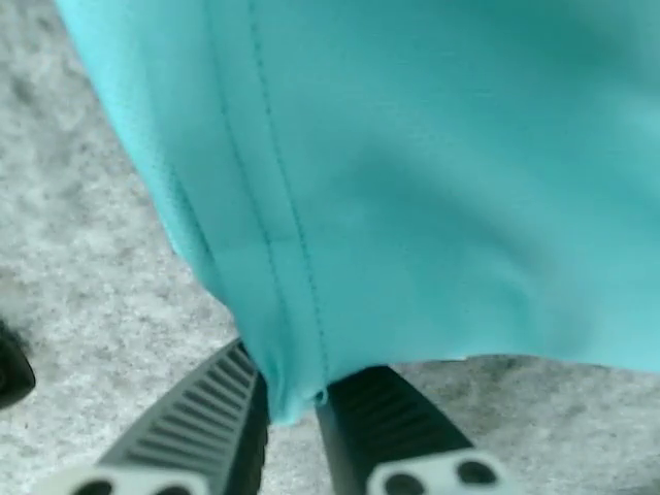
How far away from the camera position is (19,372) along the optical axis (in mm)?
121

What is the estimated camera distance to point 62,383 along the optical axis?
0.465 ft

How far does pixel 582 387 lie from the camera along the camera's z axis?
0.167 m

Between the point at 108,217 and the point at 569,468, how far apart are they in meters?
0.222

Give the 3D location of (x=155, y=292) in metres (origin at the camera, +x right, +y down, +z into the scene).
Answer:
(-0.043, 0.012, 0.120)

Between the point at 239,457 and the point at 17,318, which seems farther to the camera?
the point at 17,318

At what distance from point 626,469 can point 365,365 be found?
18.8 cm

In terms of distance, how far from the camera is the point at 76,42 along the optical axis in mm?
81

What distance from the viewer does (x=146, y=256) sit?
0.112 meters

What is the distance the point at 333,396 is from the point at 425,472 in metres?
0.034

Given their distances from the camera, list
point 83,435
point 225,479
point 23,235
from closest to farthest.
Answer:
1. point 225,479
2. point 23,235
3. point 83,435

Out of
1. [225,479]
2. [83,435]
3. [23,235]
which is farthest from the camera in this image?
[83,435]

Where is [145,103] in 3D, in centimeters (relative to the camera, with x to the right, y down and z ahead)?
(-3.1, -2.5, 8.4)

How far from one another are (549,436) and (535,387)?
0.141 ft

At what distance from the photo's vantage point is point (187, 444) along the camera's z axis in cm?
8.3

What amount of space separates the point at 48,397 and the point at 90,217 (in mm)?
75

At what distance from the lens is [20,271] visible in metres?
0.112

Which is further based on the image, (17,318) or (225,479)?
(17,318)

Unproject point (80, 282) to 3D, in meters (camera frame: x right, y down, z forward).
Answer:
(-0.059, 0.009, 0.116)

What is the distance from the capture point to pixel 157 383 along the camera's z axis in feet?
0.475

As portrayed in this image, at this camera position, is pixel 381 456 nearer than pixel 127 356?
Yes

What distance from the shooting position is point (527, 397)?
0.171 meters
